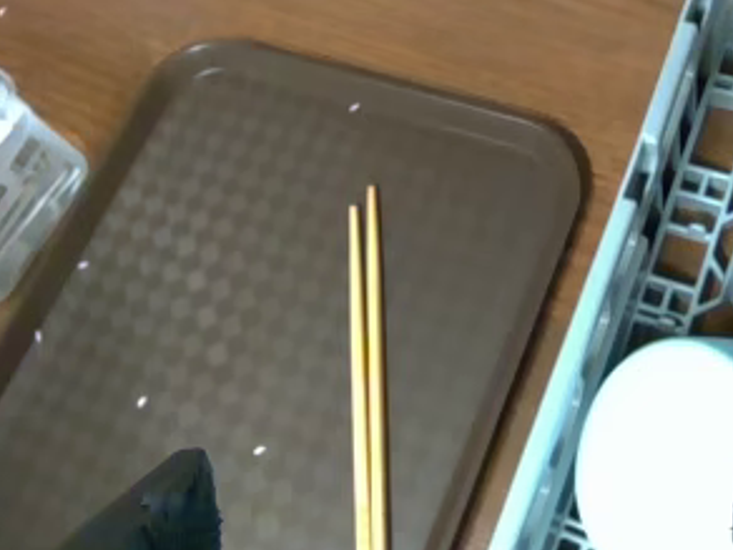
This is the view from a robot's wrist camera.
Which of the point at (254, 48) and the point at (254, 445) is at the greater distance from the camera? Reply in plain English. Of the point at (254, 48) and the point at (254, 445), the more distant from the viewpoint is the point at (254, 48).
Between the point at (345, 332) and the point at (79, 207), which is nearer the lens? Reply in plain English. Between the point at (79, 207) and the point at (345, 332), the one more in the foreground is the point at (345, 332).
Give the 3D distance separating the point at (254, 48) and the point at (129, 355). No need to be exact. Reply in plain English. A straight line from the point at (254, 48) to the point at (129, 355) would be 0.21 meters long.
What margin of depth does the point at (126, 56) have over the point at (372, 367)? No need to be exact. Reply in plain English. In this image, the point at (126, 56) is behind the point at (372, 367) by roughly 0.14 meters.
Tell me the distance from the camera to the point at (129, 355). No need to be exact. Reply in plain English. Along the camera's viewing axis, the point at (129, 355) is 0.50 meters out.
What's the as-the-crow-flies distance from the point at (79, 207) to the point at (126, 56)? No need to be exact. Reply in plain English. Measured point to point, the point at (79, 207) and the point at (126, 56) are 0.12 meters apart.
